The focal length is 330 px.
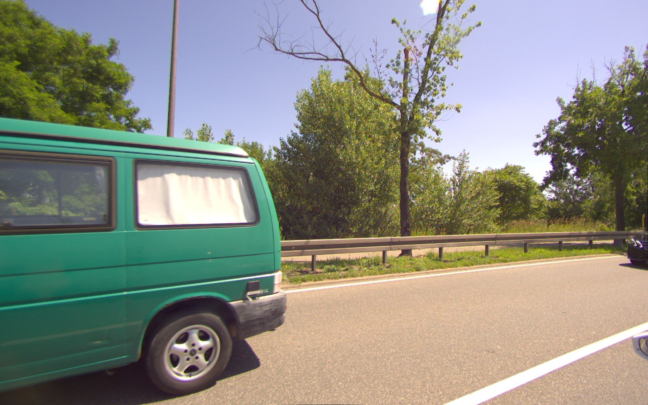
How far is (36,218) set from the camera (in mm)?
2106

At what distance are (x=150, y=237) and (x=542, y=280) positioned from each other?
290 inches

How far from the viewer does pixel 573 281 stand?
273 inches

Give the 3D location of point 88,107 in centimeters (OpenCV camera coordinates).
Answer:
(-1058, -416, 1478)

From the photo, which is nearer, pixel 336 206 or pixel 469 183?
pixel 336 206

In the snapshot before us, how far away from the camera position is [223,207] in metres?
2.85

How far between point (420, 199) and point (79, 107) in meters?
16.8

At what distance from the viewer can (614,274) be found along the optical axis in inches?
300

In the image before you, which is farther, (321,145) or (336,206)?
(336,206)

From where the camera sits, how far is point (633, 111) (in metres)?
13.6

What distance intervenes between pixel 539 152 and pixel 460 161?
3703mm

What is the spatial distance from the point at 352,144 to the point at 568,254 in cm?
797

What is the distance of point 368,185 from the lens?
13732mm

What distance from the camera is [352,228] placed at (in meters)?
13.8

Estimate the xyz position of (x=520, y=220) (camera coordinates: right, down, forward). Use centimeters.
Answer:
(1287, 99, 2207)

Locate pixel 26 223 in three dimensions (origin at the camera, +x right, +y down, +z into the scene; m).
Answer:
(-1.89, 0.11, 2.09)

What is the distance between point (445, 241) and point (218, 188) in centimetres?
738

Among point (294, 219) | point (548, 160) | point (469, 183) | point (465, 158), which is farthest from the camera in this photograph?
point (469, 183)

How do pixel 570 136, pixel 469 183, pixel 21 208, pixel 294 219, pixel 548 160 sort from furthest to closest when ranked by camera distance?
pixel 469 183
pixel 548 160
pixel 570 136
pixel 294 219
pixel 21 208

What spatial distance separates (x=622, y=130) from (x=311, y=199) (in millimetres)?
16479

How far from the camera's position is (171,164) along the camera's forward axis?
2612 mm

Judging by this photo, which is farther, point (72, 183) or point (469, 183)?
point (469, 183)

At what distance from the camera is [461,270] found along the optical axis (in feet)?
25.3
